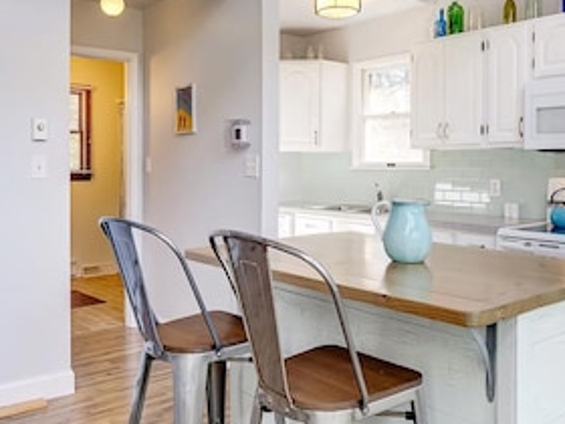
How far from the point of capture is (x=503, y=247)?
132 inches

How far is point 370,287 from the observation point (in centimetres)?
159

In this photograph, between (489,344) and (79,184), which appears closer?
(489,344)

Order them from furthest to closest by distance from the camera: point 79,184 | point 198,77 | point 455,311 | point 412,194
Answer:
point 79,184 > point 412,194 > point 198,77 > point 455,311

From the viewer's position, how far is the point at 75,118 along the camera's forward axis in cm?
701

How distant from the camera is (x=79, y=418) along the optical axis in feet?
10.2

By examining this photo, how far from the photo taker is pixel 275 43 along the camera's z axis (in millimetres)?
3562

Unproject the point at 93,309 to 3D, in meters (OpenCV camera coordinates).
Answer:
(-1.62, 0.83, 5.40)

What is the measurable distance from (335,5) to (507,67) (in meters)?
1.15

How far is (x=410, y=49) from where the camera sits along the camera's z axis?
4.56m

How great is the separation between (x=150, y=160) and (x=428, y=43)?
2.17 m

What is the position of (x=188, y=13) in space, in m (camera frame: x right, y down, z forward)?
(-0.62, -1.32, 4.05)

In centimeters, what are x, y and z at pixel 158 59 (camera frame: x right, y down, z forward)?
(-88, -110, 441)

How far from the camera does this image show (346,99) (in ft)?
16.7

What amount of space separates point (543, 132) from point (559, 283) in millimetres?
2161

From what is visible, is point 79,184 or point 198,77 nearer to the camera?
point 198,77

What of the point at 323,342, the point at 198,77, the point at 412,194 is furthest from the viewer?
the point at 412,194

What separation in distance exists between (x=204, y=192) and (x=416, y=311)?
2.71 metres

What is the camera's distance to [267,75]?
354 centimetres

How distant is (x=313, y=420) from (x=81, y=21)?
12.1 feet

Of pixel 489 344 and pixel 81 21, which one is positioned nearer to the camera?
pixel 489 344

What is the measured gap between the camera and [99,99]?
281 inches

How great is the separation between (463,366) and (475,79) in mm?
2709
